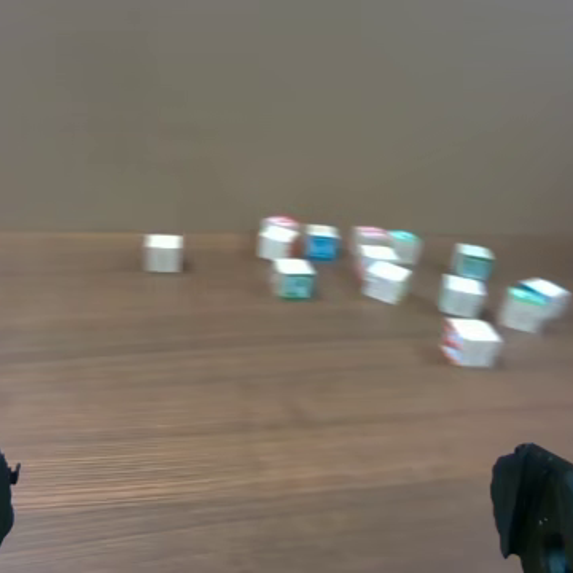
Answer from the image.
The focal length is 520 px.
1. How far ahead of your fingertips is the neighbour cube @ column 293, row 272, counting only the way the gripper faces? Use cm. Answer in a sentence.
The neighbour cube @ column 293, row 272 is 38.7 cm ahead.
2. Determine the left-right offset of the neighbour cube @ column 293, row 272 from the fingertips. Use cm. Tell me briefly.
About 3.1 cm right, I think.
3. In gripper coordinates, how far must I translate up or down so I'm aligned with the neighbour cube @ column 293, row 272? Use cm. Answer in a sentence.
Shift 13.6 cm down.
